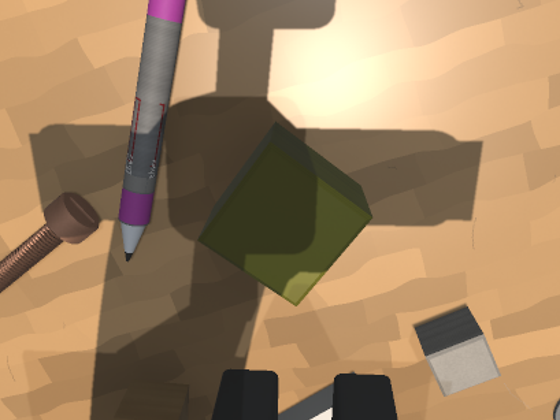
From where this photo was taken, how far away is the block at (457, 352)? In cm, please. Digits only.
16.9
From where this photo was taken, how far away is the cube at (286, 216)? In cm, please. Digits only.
14.2
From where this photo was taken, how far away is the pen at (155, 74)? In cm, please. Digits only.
15.6
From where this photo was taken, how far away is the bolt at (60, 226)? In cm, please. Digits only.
16.5
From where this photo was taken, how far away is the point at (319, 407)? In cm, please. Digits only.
19.1
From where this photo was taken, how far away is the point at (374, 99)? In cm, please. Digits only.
16.5
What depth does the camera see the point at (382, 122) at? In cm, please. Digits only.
16.7
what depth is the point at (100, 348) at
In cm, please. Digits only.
19.7
